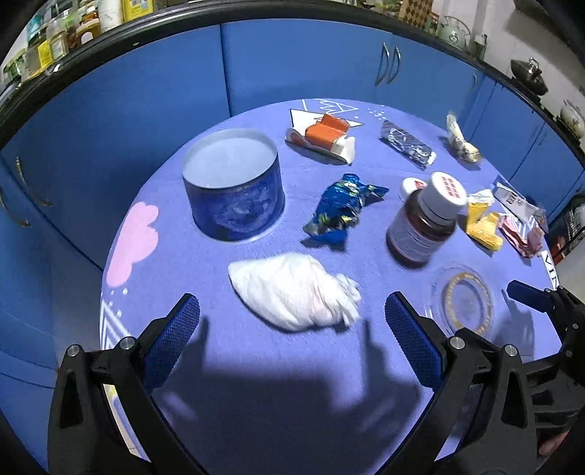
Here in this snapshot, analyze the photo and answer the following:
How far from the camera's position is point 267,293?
0.408 feet

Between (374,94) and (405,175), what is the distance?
0.350m

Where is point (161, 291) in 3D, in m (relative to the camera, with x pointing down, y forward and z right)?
(0.041, 0.141, -0.095)

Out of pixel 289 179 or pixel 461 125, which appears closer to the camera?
pixel 289 179

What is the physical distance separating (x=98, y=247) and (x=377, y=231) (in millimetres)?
464

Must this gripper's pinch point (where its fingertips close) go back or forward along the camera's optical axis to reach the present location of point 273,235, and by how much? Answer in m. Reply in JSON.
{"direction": "forward", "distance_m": 0.042}

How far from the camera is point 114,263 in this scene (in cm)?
14.9

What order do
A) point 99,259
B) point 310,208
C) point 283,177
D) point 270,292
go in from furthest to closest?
point 99,259 → point 283,177 → point 310,208 → point 270,292

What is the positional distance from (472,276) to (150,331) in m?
0.240

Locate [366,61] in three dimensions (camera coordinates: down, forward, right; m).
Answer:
(-0.358, 0.347, 0.154)

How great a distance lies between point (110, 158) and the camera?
0.235m

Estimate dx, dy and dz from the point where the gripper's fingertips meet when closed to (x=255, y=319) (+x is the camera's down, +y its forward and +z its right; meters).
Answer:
(0.019, 0.006, -0.023)

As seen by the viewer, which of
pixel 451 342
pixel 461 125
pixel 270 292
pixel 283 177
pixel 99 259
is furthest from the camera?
pixel 461 125

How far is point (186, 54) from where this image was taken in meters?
0.199

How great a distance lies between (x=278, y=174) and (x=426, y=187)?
0.103 meters

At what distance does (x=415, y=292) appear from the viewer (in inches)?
5.91

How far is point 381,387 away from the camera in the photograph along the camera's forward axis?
0.112 m

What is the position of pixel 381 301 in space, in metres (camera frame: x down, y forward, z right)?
(0.047, 0.146, 0.064)

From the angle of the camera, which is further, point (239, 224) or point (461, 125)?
point (461, 125)

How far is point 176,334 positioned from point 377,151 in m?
0.269

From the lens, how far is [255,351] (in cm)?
12.5

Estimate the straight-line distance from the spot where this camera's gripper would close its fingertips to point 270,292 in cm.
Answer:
1.3

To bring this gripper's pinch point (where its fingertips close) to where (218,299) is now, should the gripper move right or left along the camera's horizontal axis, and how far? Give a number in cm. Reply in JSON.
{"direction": "left", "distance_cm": 4.9}

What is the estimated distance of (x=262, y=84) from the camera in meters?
0.299

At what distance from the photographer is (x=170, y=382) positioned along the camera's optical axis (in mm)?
107

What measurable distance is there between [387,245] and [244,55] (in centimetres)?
31.2

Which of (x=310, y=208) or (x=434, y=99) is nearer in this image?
(x=310, y=208)
